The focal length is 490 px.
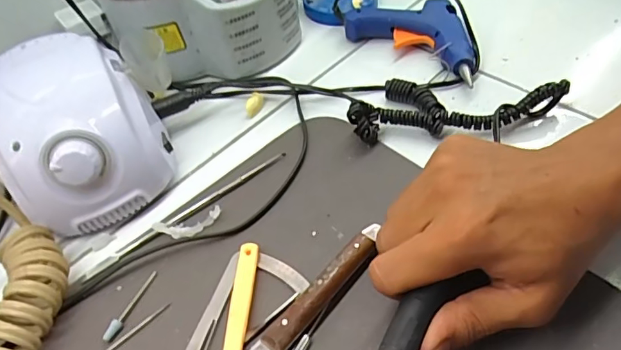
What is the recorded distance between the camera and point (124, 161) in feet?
1.116

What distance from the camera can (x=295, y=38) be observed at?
1.524ft

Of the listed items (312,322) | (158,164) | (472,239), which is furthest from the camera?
(158,164)

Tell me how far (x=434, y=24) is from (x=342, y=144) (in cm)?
15.3

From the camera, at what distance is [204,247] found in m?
0.331

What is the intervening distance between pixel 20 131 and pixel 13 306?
112mm

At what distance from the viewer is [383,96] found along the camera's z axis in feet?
1.349

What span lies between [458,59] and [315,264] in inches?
8.55

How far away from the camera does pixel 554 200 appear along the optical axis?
0.237 metres

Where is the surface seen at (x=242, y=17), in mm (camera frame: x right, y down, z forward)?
(-54, -129, 409)

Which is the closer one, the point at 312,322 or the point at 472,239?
the point at 472,239

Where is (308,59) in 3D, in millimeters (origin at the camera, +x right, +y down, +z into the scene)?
(-1, -109, 467)

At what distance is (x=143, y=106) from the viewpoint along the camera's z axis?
1.231 feet

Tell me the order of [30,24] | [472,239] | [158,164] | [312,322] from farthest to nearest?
1. [30,24]
2. [158,164]
3. [312,322]
4. [472,239]

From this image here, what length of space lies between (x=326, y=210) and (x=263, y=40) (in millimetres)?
178

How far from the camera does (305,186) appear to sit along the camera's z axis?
35.3 centimetres

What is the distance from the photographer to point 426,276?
236mm

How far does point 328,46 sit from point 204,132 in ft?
0.515

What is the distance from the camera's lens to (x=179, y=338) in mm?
293

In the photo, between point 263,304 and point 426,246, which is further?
point 263,304

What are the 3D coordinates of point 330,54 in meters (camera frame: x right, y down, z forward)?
(0.021, -0.117, 0.474)

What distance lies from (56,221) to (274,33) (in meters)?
0.230

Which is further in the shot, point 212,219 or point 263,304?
point 212,219
